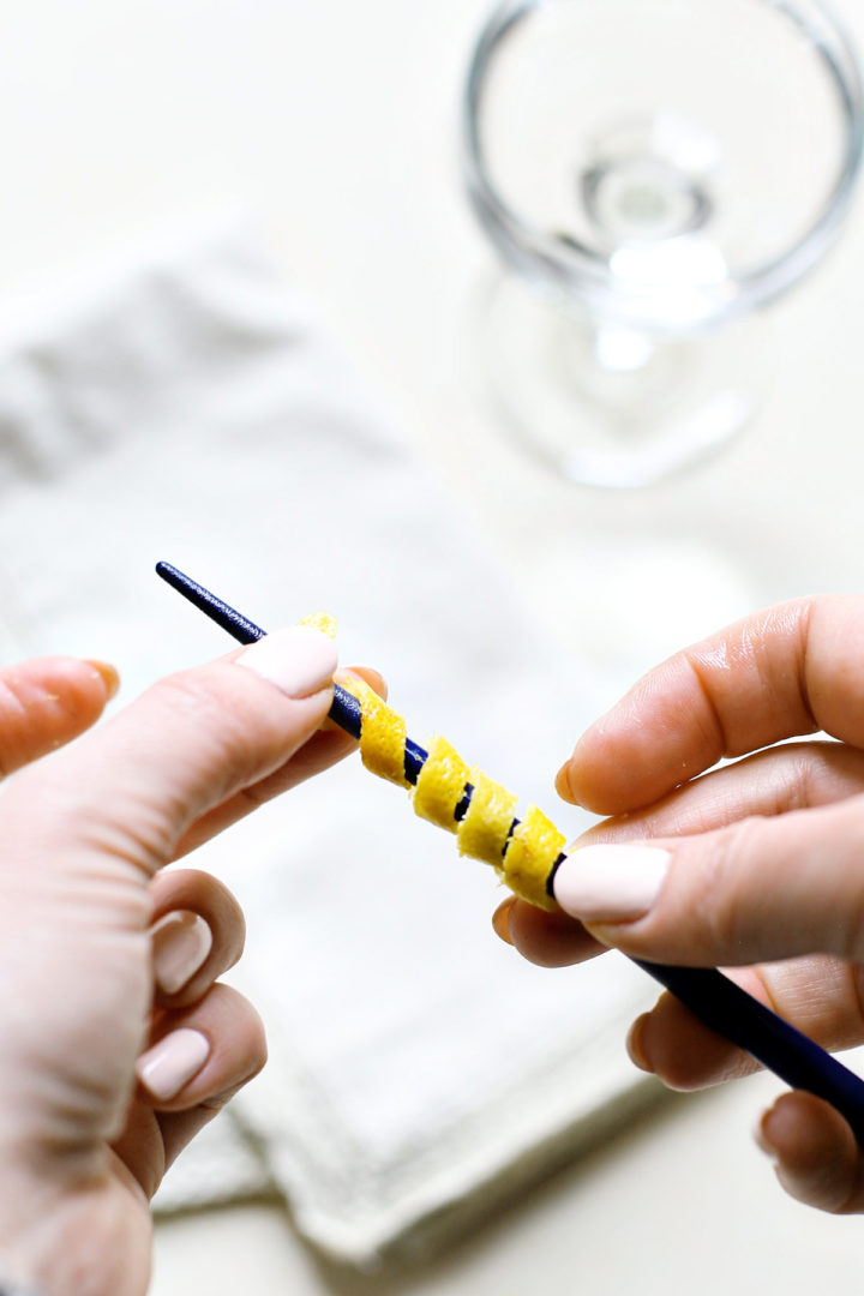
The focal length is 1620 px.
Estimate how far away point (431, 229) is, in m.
0.414
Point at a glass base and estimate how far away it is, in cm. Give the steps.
Pixel: (615, 389)
Edge pixels: (485, 363), (751, 418)
Span in the image = √((751 − 485)² + (418 − 363)²) = 272 px
Real span ≈ 6.8 cm
Distance = focal length × real span / span in the image = 1620 × 6.8 / 272 = 40.5 cm
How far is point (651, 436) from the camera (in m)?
0.401
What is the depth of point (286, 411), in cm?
38.0
